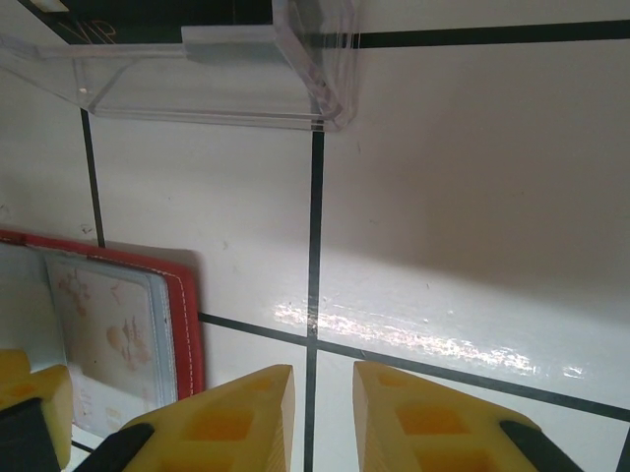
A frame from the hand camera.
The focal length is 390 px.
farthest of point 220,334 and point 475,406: point 220,334
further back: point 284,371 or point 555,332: point 555,332
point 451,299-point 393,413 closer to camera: point 393,413
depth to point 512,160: 10.4 centimetres
